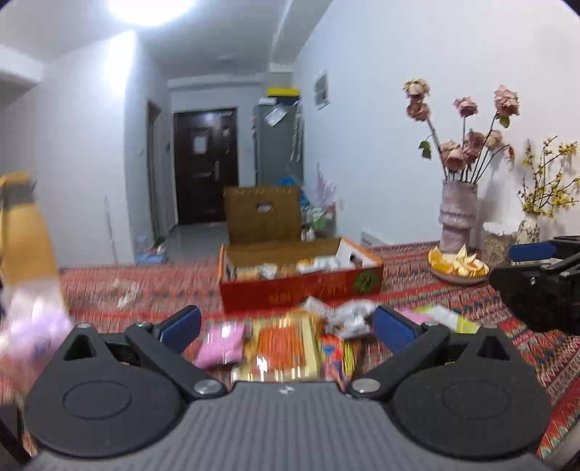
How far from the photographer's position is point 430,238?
1083mm

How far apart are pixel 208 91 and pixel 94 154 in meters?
2.70

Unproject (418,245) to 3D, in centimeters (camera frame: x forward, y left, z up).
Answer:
(87.8, -45.9, -1.3)

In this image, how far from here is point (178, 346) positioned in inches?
4.13

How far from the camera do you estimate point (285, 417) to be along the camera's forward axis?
0.160 ft

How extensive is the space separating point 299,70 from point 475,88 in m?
2.80

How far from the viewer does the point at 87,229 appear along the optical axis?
236.7cm

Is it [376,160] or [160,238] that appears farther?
[160,238]

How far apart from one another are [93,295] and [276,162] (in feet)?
9.21

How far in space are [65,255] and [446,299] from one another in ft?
11.38

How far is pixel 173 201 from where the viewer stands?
14.923 feet

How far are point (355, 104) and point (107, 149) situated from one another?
7.852 ft

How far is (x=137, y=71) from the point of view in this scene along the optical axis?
234.5 centimetres

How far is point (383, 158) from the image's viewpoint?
1406mm

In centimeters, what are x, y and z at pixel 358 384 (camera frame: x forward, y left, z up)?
(6.0, -1.8, -3.6)

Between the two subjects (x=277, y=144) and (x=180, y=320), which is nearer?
(x=180, y=320)

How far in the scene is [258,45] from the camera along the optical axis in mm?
2895

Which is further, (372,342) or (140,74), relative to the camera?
(140,74)

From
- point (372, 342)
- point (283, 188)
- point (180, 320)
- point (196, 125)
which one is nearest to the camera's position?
point (180, 320)

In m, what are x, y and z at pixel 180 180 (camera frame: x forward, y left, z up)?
(4.511, 1.924, 1.081)

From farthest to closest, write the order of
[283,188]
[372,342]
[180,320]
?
[283,188] > [372,342] > [180,320]

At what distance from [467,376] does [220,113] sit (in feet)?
16.48

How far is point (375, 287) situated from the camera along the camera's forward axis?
21.13 inches
